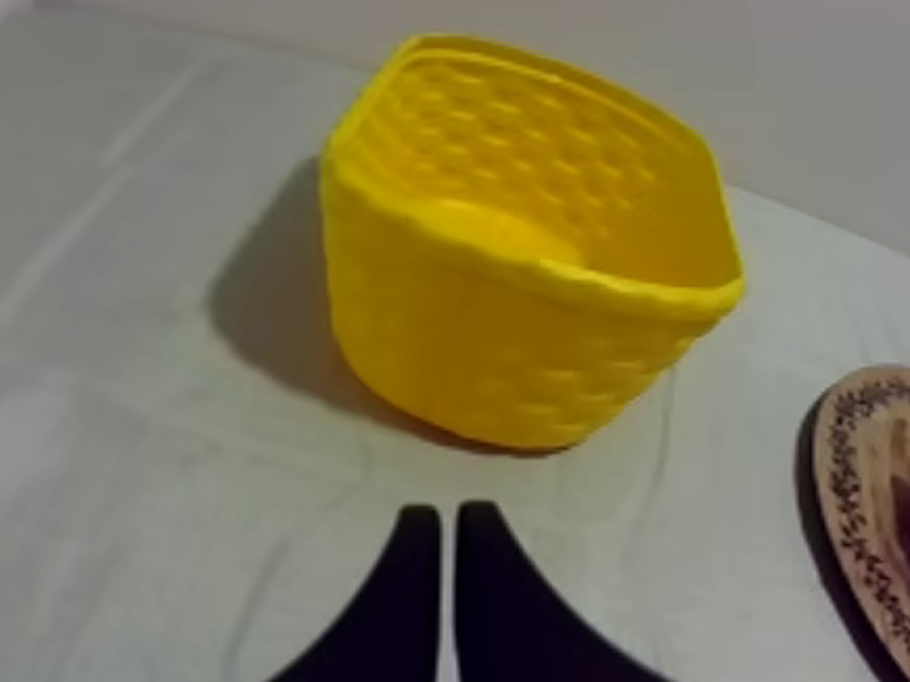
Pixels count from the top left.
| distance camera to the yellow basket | 300 millimetres |
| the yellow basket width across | 173 millimetres |
